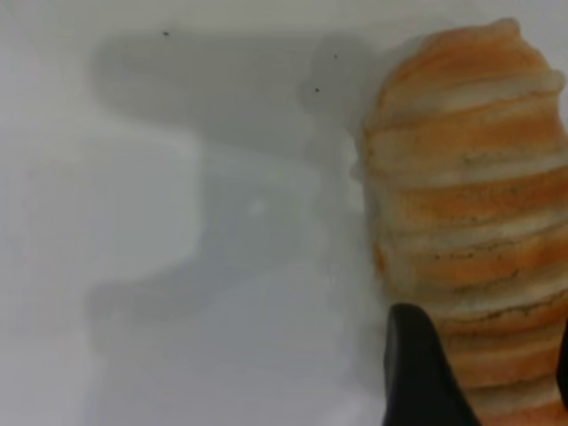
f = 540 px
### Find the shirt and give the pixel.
shirt not visible

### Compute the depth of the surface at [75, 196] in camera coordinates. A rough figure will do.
18 cm

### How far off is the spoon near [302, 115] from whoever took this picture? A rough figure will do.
not visible

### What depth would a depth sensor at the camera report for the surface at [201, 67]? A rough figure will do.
18 cm

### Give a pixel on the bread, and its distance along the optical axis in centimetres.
[466, 177], 16 cm

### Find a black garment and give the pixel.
not visible

